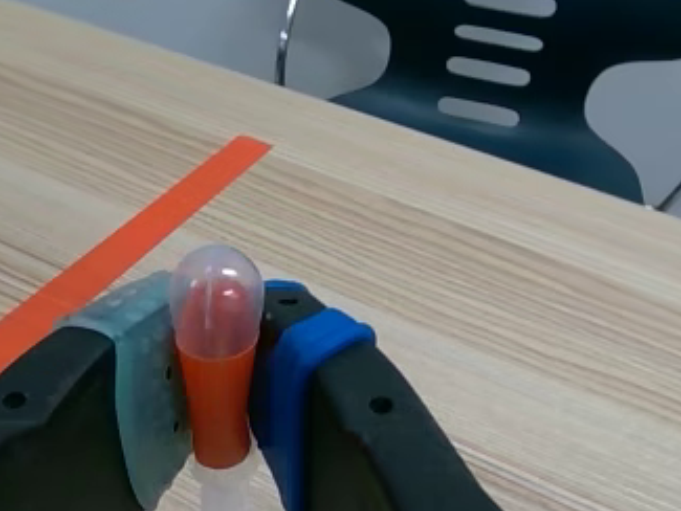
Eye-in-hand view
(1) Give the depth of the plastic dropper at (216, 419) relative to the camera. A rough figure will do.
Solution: 10cm
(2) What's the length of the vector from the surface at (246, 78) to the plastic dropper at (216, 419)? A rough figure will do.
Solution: 40cm
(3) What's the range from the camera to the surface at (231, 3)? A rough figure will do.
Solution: 109cm
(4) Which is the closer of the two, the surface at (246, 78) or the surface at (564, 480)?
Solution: The surface at (564, 480)
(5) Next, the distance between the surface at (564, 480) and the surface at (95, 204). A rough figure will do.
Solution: 22cm
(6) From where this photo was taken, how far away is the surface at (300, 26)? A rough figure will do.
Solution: 111cm
